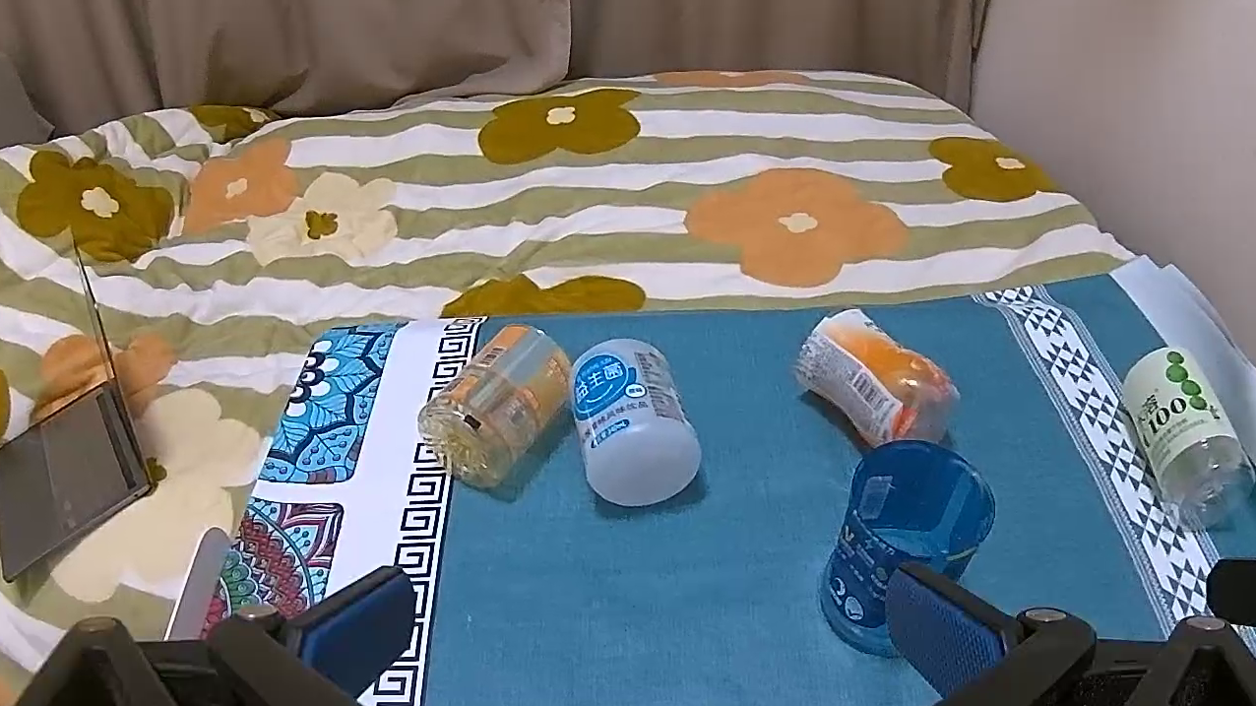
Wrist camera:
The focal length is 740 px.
- Edge to edge, how wide is the white bottle at pixel <629, 420>?
- 2.2 inches
- Estimate the distance from the camera to the orange bottle at pixel <875, 386>.
- 15.4 inches
- how wide would u say the amber jar is
- 2.3 inches
- Now determine: the flowered quilt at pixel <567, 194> or the green-label bottle at pixel <1184, 424>, which is farther from the camera?
- the flowered quilt
- distance from camera to the laptop?
- 26.3 inches
- What would a ruler say the white bottle at pixel <629, 420> is, lengthwise?
- 3.7 inches
- please estimate depth for the teal cloth
- 14.0 inches
